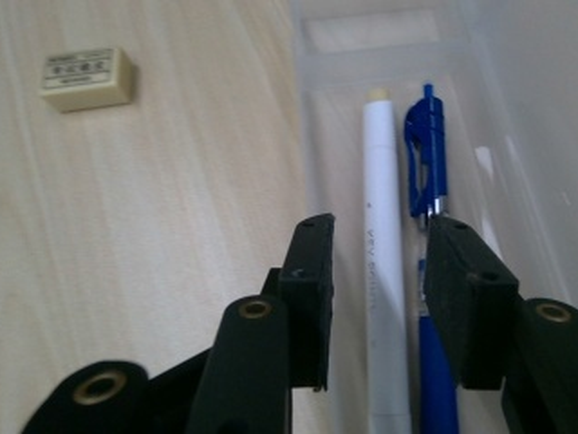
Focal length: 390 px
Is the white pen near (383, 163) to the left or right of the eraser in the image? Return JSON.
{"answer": "right"}
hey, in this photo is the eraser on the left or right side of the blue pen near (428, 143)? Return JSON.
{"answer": "left"}
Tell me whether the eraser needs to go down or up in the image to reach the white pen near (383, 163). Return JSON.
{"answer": "down"}
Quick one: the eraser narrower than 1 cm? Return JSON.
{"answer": false}
